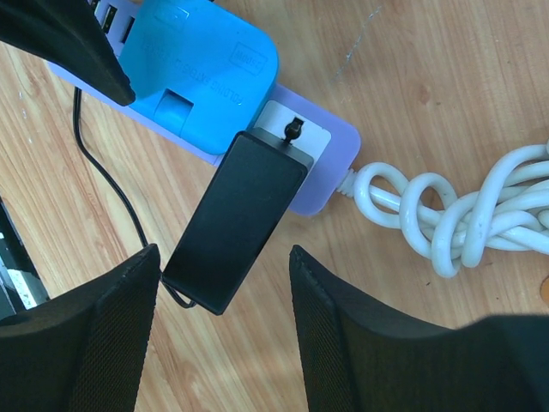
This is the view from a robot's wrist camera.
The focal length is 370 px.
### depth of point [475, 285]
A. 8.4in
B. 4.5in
A

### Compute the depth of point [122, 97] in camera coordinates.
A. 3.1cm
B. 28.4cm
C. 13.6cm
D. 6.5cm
C

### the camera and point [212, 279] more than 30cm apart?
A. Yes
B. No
B

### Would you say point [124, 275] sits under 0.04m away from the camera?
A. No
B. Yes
A

